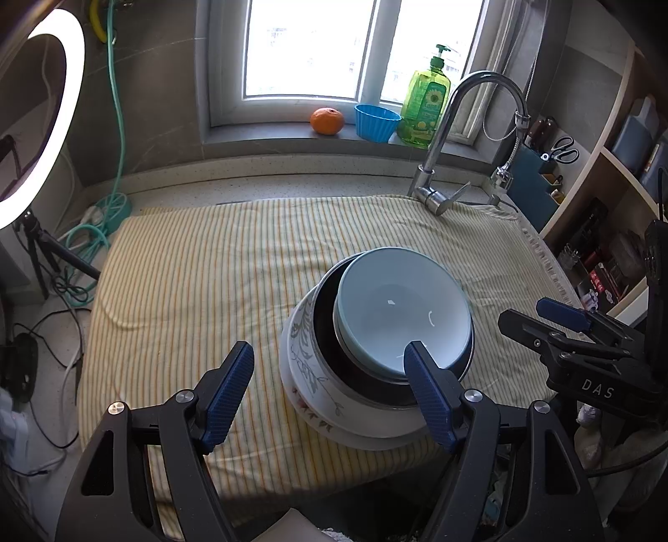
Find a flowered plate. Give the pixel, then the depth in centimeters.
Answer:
[303, 363], 23.1 centimeters

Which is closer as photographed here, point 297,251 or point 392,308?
point 392,308

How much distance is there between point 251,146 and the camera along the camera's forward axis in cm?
47.8

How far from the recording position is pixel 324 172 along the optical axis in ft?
1.826

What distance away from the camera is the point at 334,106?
0.543m

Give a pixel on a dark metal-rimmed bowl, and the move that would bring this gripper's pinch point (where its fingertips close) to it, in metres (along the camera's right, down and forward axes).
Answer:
(334, 355), offset (0.004, 0.019, 0.041)

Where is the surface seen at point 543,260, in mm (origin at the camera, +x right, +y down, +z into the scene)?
(514, -40, 460)

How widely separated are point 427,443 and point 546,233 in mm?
594

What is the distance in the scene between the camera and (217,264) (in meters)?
0.326

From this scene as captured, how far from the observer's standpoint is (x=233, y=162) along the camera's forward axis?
1.587 ft

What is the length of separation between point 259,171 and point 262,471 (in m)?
0.540

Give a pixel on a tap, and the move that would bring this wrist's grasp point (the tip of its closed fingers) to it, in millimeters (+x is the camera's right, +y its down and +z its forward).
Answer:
(437, 147), offset (196, -270, 267)

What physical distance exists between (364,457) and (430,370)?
0.635ft

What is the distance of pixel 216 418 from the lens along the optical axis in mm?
71

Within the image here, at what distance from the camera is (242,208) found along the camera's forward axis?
40.5 cm

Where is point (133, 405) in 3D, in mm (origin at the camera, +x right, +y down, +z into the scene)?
(-220, 144, 198)

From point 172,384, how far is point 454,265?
0.438 m

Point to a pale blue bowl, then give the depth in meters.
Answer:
(401, 309), 0.204 meters

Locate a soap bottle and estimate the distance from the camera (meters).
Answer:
(426, 109), 0.479 meters

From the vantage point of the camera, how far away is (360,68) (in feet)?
1.592

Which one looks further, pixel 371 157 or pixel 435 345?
pixel 371 157

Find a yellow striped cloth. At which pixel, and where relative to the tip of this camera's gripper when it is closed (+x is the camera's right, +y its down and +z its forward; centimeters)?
(201, 284), offset (-16.6, -2.5, 17.3)

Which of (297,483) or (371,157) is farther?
(371,157)
